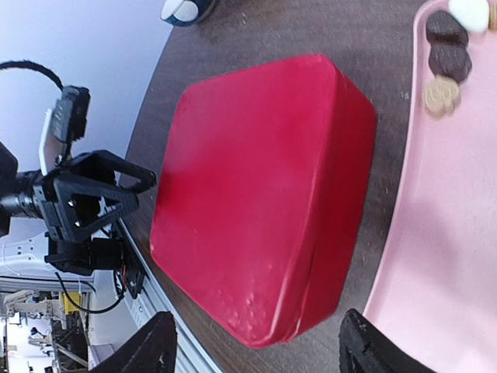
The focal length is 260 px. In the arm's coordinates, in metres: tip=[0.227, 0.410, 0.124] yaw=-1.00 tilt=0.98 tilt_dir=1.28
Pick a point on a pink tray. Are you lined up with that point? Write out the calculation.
Pink tray: pixel (443, 256)
Spot straight below the gripper: (362, 289)
Error right in the picture ≈ 0.060 m
Error up in the picture ≈ 0.019 m
Picture right, in the arm's axes = (cos(yaw), sin(yaw)) = (cos(-1.00), sin(-1.00)) = (0.540, -0.841)
Picture up, in the arm's axes = (-sin(yaw), cos(yaw)) = (0.841, 0.540)
Move = error right × picture right + error up × picture up = 0.060 × (0.540, -0.841) + 0.019 × (0.841, 0.540) = (0.048, -0.040) m
New position = tip + move = (0.227, 0.410) + (0.048, -0.040) = (0.275, 0.370) m
Length of the move = √(0.048² + (-0.040)²) = 0.062 m
Lined up (within 0.02 m)? 0.062 ≥ 0.02, so no
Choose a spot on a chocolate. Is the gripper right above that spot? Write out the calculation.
Chocolate: pixel (449, 48)
Spot straight below the gripper: (362, 289)
Error right in the picture ≈ 0.098 m
Error up in the picture ≈ 0.146 m
Picture right, in the arm's axes = (cos(yaw), sin(yaw)) = (cos(-1.00), sin(-1.00)) = (0.540, -0.841)
Picture up, in the arm's axes = (-sin(yaw), cos(yaw)) = (0.841, 0.540)
Move = error right × picture right + error up × picture up = 0.098 × (0.540, -0.841) + 0.146 × (0.841, 0.540) = (0.176, -0.004) m
New position = tip + move = (0.227, 0.410) + (0.176, -0.004) = (0.403, 0.406) m
Length of the move = √(0.176² + (-0.004)²) = 0.176 m
Lined up (within 0.02 m)? 0.176 ≥ 0.02, so no
